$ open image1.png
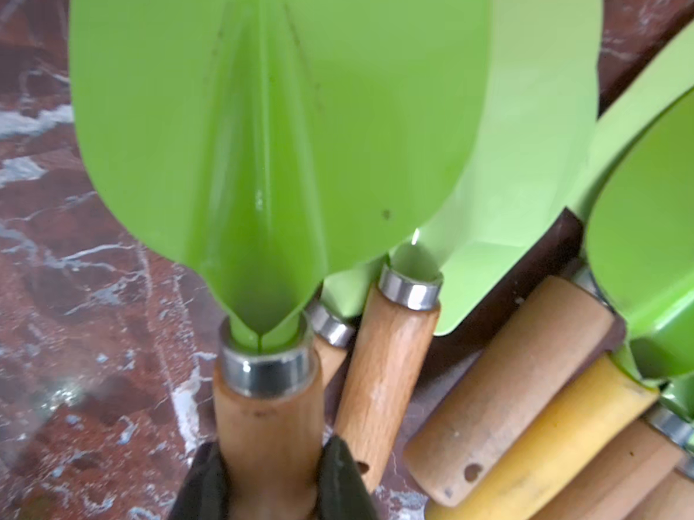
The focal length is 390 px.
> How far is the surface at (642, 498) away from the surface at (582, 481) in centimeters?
3.0 cm
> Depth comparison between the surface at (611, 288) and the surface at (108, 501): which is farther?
the surface at (108, 501)
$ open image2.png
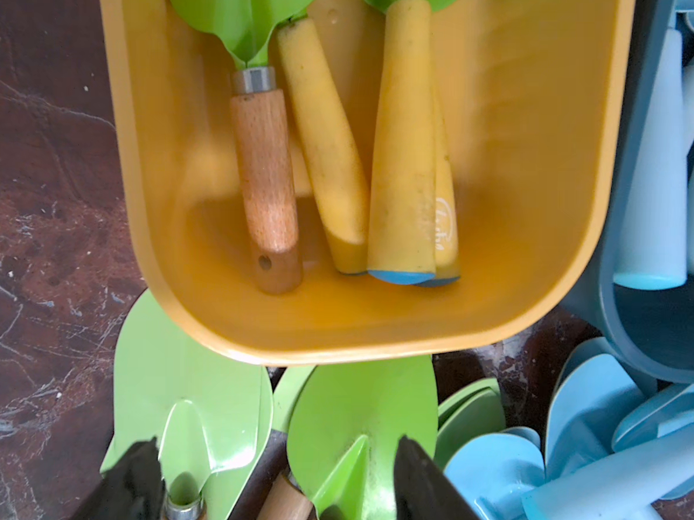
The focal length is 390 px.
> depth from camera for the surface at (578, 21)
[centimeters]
15.8 cm
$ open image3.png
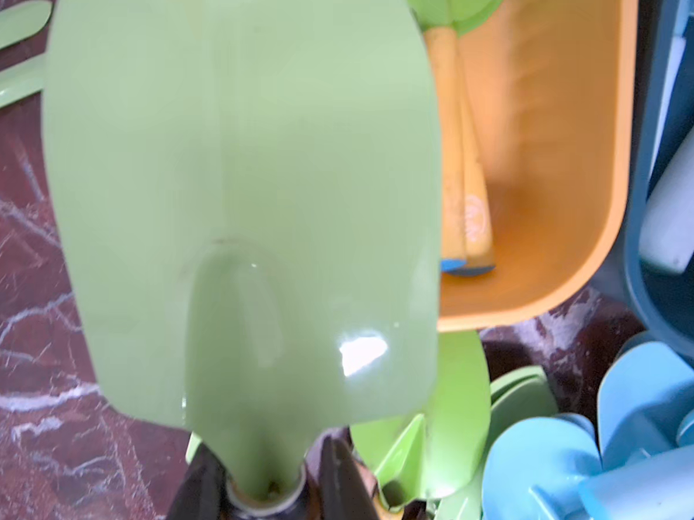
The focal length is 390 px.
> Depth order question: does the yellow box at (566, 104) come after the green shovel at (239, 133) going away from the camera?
yep
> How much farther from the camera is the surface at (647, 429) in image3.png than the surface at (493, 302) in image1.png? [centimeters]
10.5 cm
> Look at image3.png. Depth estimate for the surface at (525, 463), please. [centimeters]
24.8 cm
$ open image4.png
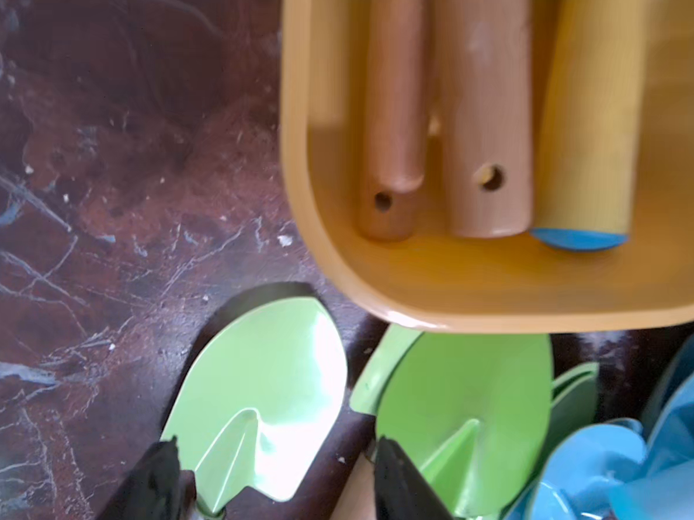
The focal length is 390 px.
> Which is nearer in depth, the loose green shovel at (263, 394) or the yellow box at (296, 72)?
the yellow box
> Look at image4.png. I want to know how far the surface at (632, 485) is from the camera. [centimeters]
22.7 cm
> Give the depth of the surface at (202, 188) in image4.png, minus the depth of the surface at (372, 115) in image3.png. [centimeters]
8.2 cm
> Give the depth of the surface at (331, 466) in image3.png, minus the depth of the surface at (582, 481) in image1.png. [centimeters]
-8.3 cm
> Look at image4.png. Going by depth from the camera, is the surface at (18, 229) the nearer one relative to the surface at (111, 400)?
yep
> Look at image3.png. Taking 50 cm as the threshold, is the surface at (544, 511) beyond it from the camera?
nope
